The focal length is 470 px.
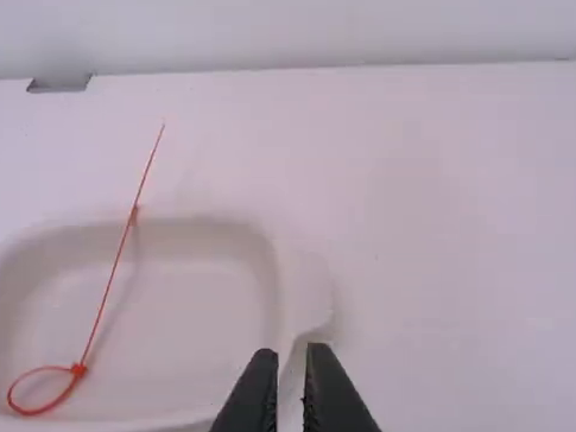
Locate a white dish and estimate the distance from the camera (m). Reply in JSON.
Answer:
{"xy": [266, 279], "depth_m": 0.310}

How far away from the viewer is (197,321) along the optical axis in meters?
0.305

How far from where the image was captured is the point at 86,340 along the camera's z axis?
0.977 feet

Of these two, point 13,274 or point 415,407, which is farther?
point 13,274

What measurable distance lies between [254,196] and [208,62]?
0.760 ft

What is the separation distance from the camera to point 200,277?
328mm

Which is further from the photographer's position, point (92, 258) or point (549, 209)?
point (549, 209)

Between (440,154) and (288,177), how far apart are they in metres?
0.139

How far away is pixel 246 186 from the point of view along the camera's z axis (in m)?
0.393

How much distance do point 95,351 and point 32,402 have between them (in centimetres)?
4.2

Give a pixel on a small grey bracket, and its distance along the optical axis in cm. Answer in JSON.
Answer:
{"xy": [58, 84], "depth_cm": 52.2}

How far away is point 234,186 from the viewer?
39.4 cm

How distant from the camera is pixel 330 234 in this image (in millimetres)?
356

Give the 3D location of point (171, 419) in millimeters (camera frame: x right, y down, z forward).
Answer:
(-57, 100, 231)

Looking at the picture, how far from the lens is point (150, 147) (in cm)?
43.1

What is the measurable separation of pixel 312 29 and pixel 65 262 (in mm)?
355

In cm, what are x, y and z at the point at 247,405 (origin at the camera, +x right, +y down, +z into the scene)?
(-0.6, 2.8, 7.0)

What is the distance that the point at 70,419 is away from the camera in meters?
0.264

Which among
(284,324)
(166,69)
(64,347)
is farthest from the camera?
(166,69)
